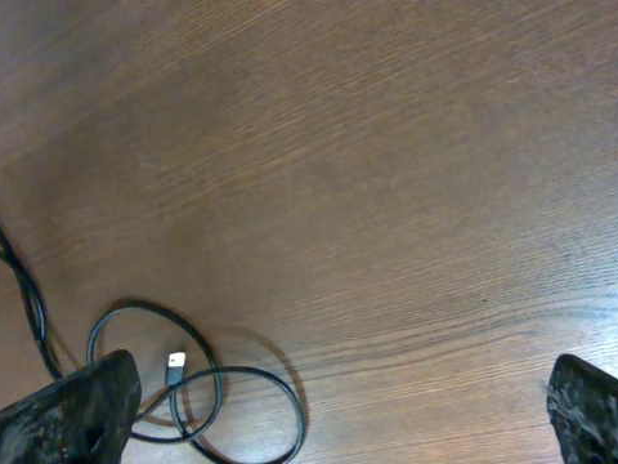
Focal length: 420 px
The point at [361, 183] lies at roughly 11.6 inches from the camera.
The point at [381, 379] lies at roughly 12.9 inches from the camera.
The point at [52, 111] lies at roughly 14.2 inches from the camera.
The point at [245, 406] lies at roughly 14.8 inches from the camera.
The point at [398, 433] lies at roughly 13.2 inches from the camera.
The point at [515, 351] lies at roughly 11.4 inches from the camera.
